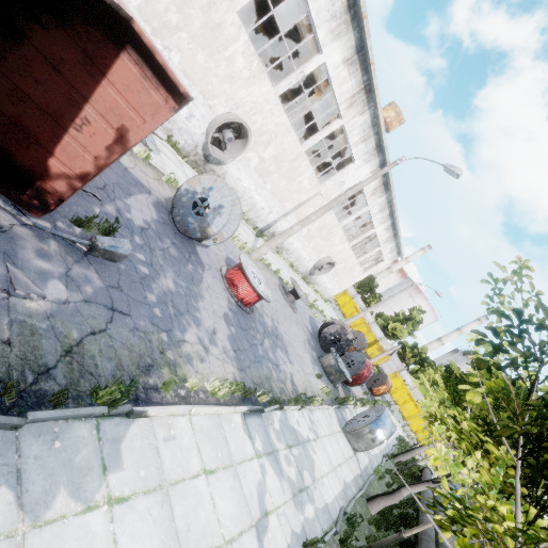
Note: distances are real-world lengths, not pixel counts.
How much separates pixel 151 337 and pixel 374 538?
9.79 m

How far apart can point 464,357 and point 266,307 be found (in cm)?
7925

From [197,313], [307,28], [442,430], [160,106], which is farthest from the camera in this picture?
[307,28]

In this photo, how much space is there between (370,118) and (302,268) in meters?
14.5

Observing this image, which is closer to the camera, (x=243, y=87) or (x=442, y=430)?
(x=442, y=430)

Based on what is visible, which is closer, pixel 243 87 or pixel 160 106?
pixel 160 106

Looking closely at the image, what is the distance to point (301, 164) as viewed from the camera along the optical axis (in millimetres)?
20529

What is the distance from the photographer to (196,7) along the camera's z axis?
12085mm

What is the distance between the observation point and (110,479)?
4043 mm

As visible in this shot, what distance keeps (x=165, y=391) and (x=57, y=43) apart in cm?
522

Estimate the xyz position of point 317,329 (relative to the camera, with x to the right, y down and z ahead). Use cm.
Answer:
(301, 394, 2399)

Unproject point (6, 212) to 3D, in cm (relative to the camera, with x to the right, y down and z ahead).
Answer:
(-392, -90, 489)

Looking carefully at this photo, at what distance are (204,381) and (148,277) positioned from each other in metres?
2.61

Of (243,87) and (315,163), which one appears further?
(315,163)

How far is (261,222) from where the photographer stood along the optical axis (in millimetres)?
23431

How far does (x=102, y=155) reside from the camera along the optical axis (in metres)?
5.26

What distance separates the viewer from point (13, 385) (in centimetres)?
364

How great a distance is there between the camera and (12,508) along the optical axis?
3.04 m

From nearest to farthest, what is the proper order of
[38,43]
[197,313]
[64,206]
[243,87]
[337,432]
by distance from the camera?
[38,43]
[64,206]
[197,313]
[337,432]
[243,87]

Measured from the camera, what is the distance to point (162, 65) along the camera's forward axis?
4.45 meters

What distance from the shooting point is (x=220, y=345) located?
878cm

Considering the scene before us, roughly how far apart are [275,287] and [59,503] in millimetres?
16236

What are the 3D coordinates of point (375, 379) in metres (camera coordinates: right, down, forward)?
(9.09, 9.41, 30.76)
